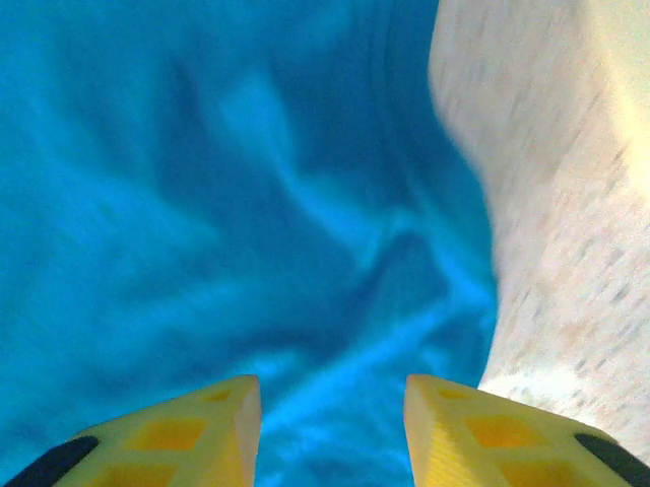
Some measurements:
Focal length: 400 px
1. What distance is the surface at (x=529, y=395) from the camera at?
155 mm
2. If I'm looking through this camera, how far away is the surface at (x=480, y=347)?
155 mm
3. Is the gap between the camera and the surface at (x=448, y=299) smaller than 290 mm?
yes
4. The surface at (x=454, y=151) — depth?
146 mm
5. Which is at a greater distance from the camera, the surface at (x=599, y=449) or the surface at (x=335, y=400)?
the surface at (x=335, y=400)
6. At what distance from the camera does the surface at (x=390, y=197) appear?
151 mm
